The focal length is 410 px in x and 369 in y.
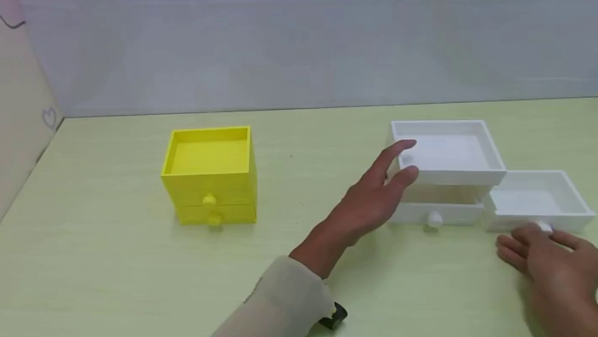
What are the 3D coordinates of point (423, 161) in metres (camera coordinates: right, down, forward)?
(0.142, -0.009, 0.504)

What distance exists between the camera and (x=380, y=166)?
0.50 meters

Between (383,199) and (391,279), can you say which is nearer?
(383,199)

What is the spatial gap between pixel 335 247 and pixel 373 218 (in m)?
0.05

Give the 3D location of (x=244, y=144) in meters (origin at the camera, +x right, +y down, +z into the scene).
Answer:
(-0.072, -0.035, 0.529)

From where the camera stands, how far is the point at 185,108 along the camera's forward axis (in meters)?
0.70

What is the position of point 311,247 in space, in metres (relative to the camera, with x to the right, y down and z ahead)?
(0.012, 0.092, 0.435)

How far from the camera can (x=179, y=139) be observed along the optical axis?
1.764ft

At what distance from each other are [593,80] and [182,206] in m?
0.70

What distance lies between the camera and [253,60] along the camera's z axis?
2.083 ft

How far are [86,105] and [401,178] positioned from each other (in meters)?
0.60

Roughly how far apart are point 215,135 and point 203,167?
0.07 m

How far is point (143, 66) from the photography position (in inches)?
25.61

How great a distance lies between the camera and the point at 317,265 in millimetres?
434

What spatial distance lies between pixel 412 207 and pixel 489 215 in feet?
0.31

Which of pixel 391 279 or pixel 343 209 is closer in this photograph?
pixel 343 209

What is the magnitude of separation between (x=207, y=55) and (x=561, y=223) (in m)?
0.54

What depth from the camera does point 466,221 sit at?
559mm

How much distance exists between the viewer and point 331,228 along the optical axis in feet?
1.46

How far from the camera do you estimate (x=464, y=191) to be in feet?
1.80
